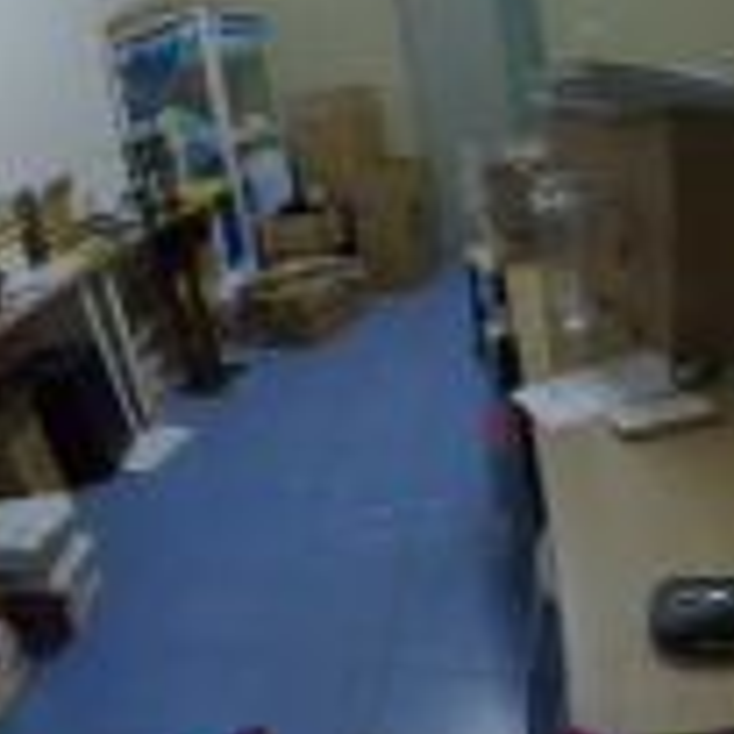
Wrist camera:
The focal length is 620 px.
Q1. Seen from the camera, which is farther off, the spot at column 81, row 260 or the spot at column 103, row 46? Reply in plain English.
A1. The spot at column 103, row 46 is further away.

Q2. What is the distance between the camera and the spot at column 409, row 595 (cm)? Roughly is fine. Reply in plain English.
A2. Depth: 139 centimeters.

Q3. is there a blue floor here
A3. yes

